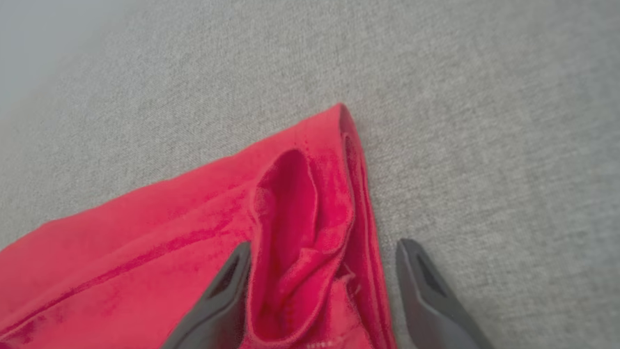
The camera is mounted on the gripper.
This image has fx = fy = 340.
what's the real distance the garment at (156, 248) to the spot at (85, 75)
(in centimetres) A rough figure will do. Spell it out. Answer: twenty-two centimetres
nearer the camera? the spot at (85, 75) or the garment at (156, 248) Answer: the garment at (156, 248)
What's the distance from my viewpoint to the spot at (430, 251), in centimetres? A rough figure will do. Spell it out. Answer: nine centimetres
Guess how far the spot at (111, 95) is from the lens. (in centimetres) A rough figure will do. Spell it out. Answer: twenty-three centimetres
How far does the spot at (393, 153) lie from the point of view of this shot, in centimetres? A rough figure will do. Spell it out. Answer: ten centimetres
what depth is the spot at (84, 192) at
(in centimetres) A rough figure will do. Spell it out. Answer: nineteen centimetres
